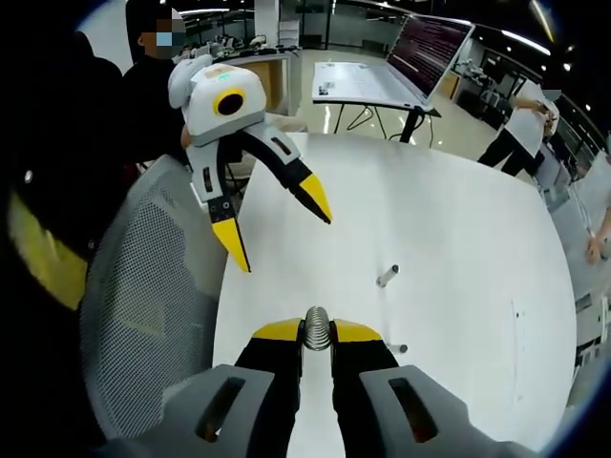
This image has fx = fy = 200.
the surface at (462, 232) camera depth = 339 millimetres.
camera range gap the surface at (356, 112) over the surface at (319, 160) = 1544 millimetres.
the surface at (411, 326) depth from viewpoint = 251 millimetres.
